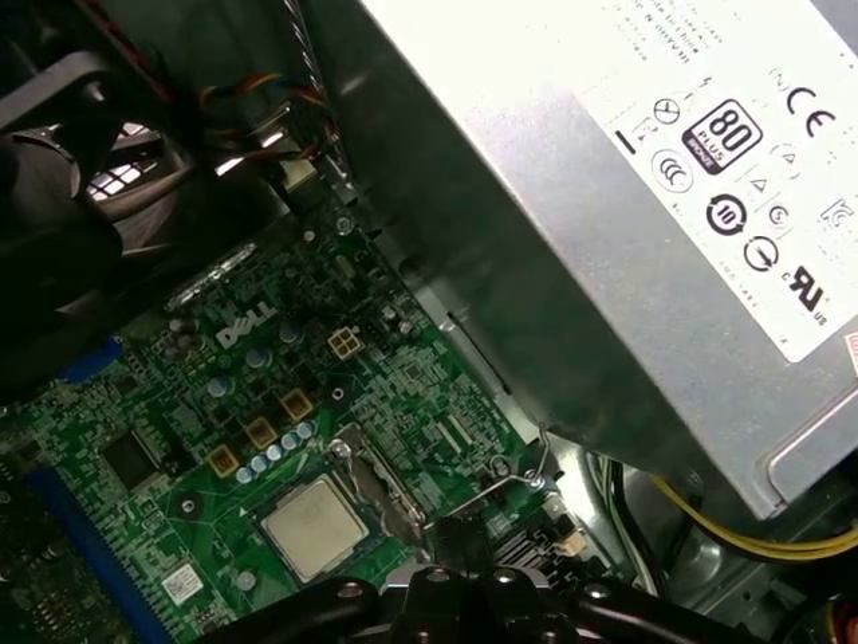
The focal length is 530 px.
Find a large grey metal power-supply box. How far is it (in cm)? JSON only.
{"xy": [618, 181], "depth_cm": 8.4}
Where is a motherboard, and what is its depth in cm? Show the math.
Pixel: (270, 436)
Edges: (101, 571), (435, 326)
Apparent span = √((435 − 101)² + (571 − 326)²) = 414 px
Actual span ≈ 16.1 cm
Distance from the camera = focal length × actual span / apparent span = 530 × 16.1 / 414 = 20.6 cm
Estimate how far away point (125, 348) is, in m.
0.22
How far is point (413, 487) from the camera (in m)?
0.22
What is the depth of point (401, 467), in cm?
21.7
